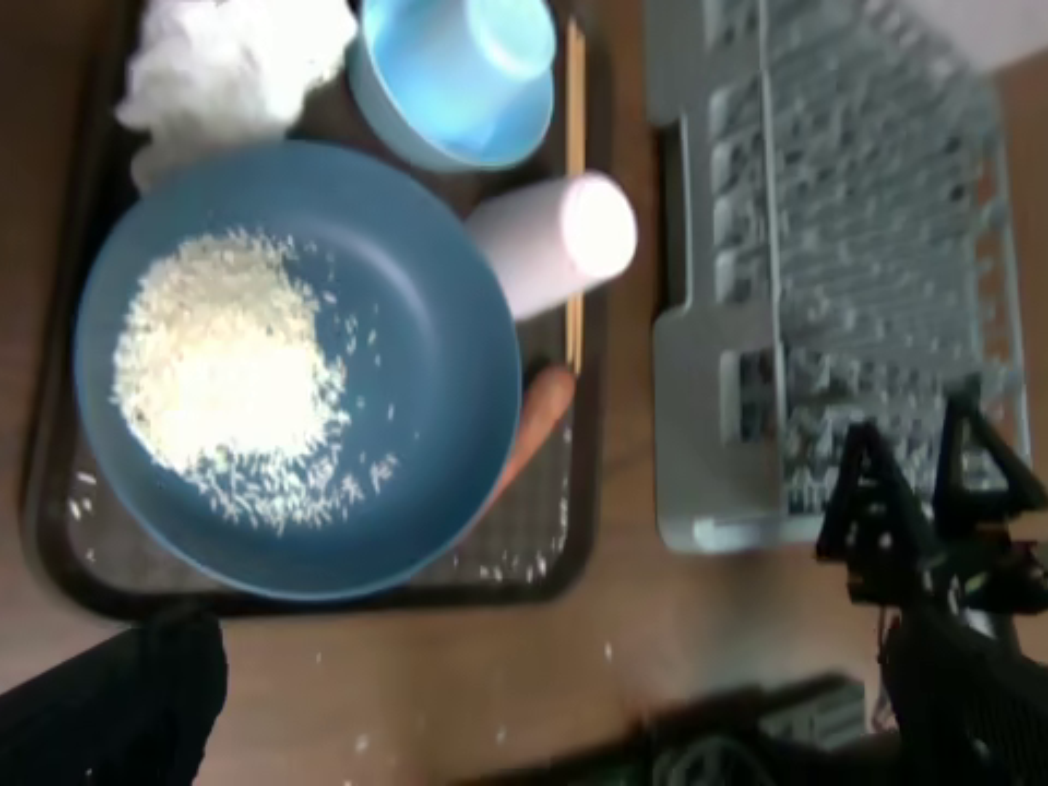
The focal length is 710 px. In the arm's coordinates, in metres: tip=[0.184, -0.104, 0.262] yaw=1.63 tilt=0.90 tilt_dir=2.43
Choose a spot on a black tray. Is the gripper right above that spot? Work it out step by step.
Black tray: pixel (125, 586)
Spot straight below the gripper: (127, 537)
Error right in the picture ~ 0.001 m
Error up in the picture ~ -0.020 m
Picture right, in the arm's axes = (cos(yaw), sin(yaw)) = (cos(1.63), sin(1.63)) = (-0.059, 0.998)
Picture up, in the arm's axes = (-sin(yaw), cos(yaw)) = (-0.998, -0.059)
Move = error right * picture right + error up * picture up = 0.001 * (-0.059, 0.998) + (-0.020) * (-0.998, -0.059) = (0.020, 0.002) m
Goal = tip + move = (0.184, -0.104) + (0.020, 0.002) = (0.204, -0.102) m
Length of the move = sqrt(0.020**2 + 0.002**2) = 0.02010 m
Lined up (within 0.02 m)? 0.02010 >= 0.02, so no
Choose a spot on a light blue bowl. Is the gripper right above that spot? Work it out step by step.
Light blue bowl: pixel (503, 145)
Spot straight below the gripper: (127, 537)
Error right in the picture ~ 0.158 m
Error up in the picture ~ 0.213 m
Picture right, in the arm's axes = (cos(yaw), sin(yaw)) = (cos(1.63), sin(1.63)) = (-0.059, 0.998)
Picture up, in the arm's axes = (-sin(yaw), cos(yaw)) = (-0.998, -0.059)
Move = error right * picture right + error up * picture up = 0.158 * (-0.059, 0.998) + 0.213 * (-0.998, -0.059) = (-0.222, 0.145) m
Goal = tip + move = (0.184, -0.104) + (-0.222, 0.145) = (-0.038, 0.041) m
Length of the move = sqrt((-0.222)**2 + 0.145**2) = 0.265 m
Lined up (within 0.02 m)? 0.265 >= 0.02, so no
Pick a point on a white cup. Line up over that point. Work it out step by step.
White cup: pixel (553, 232)
Spot straight below the gripper: (127, 537)
Error right in the picture ~ 0.165 m
Error up in the picture ~ 0.153 m
Picture right, in the arm's axes = (cos(yaw), sin(yaw)) = (cos(1.63), sin(1.63)) = (-0.059, 0.998)
Picture up, in the arm's axes = (-sin(yaw), cos(yaw)) = (-0.998, -0.059)
Move = error right * picture right + error up * picture up = 0.165 * (-0.059, 0.998) + 0.153 * (-0.998, -0.059) = (-0.162, 0.156) m
Goal = tip + move = (0.184, -0.104) + (-0.162, 0.156) = (0.022, 0.052) m
Length of the move = sqrt((-0.162)**2 + 0.156**2) = 0.225 m
Lined up already (within 0.02 m)? 0.225 >= 0.02, so no
